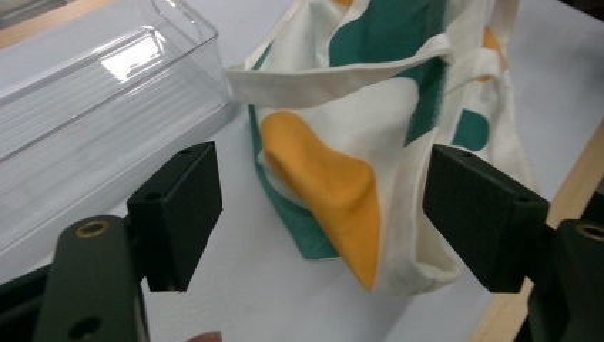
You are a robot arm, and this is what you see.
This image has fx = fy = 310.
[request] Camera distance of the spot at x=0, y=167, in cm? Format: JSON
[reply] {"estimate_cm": 26.1}
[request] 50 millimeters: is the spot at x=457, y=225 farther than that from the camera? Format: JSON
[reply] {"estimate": true}
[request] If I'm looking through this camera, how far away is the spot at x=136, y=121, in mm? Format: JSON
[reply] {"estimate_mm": 292}
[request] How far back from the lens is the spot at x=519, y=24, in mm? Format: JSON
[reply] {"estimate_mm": 403}
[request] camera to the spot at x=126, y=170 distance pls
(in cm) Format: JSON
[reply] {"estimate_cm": 26.8}
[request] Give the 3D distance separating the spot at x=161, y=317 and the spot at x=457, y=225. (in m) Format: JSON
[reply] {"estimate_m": 0.209}
